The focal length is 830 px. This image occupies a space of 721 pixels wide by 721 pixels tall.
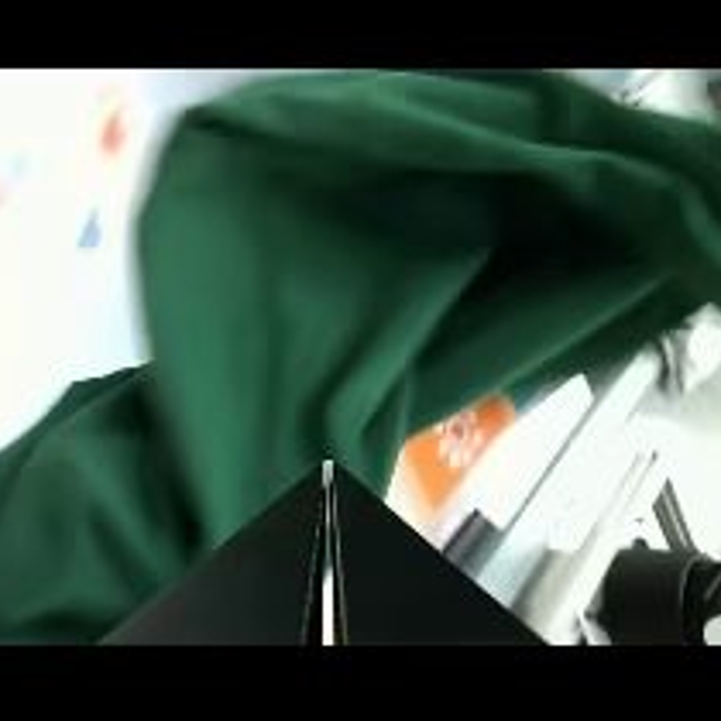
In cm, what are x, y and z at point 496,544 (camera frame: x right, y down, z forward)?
(11.2, 15.2, 68.6)

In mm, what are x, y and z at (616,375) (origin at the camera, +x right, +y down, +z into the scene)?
(261, 16, 854)

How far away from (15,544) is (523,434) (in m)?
0.472

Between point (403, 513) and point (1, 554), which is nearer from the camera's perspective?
point (1, 554)

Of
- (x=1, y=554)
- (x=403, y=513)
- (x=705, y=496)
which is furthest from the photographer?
(x=705, y=496)

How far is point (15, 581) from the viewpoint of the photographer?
388 millimetres

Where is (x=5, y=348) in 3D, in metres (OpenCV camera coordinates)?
(-0.173, -0.006, 0.395)

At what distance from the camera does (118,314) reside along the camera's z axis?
0.440 meters

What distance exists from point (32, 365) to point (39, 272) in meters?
0.046

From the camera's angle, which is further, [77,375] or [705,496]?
[705,496]

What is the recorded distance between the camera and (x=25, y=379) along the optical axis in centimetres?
40.2

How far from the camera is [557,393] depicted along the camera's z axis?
785mm

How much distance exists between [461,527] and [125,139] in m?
0.407

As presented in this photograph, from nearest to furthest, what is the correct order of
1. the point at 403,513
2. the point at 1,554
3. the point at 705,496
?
the point at 1,554 → the point at 403,513 → the point at 705,496

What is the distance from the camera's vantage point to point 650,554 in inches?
29.38

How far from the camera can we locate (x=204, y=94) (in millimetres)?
476

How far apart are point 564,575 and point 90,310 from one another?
50.1 centimetres

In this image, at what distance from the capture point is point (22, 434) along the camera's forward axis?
0.400 metres

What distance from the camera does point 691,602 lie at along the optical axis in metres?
0.696

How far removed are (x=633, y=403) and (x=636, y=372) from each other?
0.036 meters

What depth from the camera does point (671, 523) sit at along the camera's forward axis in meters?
0.863

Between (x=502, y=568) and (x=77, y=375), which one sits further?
(x=502, y=568)

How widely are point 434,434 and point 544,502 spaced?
14.9 cm
